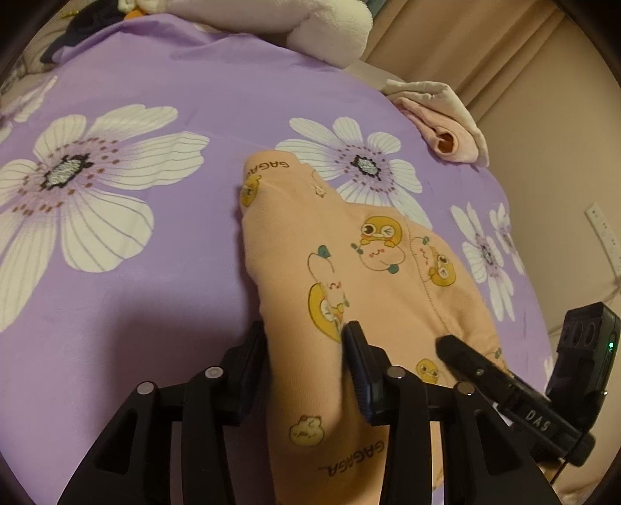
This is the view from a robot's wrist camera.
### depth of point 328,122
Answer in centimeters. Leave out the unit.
31.7

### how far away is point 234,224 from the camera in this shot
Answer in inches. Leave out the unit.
6.1

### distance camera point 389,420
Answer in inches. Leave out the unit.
2.6

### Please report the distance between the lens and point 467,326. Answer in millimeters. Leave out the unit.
149

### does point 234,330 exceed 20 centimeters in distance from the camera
No.

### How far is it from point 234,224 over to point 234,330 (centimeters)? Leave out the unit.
7.2

